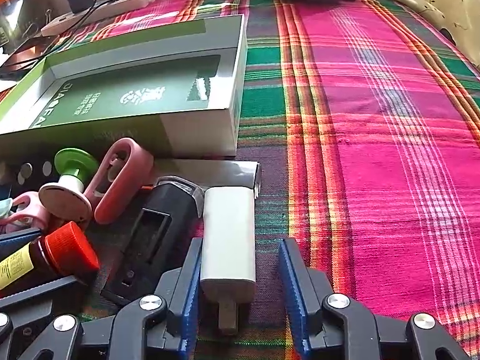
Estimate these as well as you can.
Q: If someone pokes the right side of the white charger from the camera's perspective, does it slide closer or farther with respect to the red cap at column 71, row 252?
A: closer
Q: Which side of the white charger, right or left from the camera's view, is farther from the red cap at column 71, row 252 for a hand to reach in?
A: right
